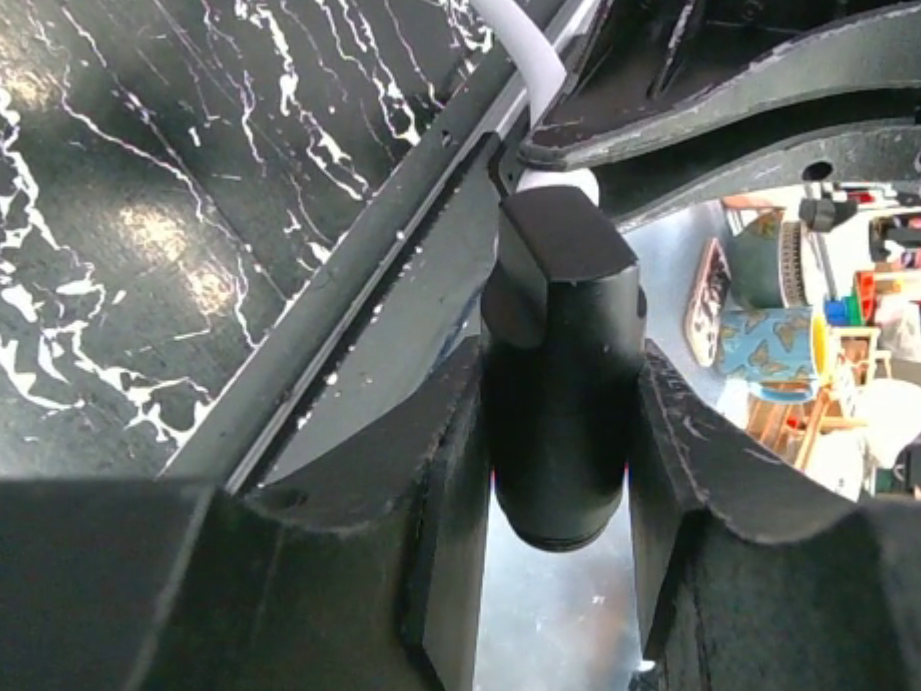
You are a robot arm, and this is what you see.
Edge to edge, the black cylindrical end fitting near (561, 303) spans 2 centimetres.
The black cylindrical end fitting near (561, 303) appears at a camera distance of 10 centimetres.
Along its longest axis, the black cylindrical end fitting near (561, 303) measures 6 centimetres.
